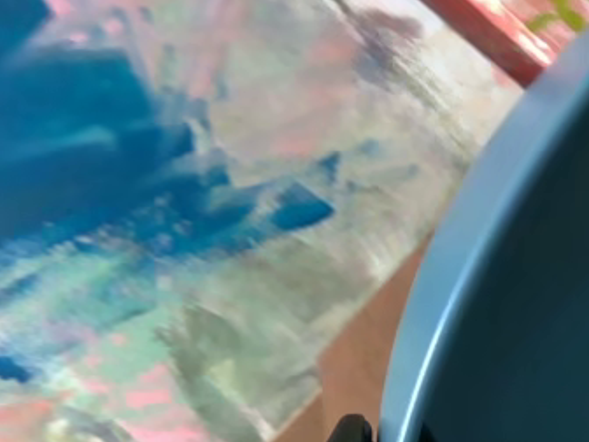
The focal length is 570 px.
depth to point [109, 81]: 45.2 centimeters.
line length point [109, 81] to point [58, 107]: 4.5 centimeters.
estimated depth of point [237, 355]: 63.5 centimeters.
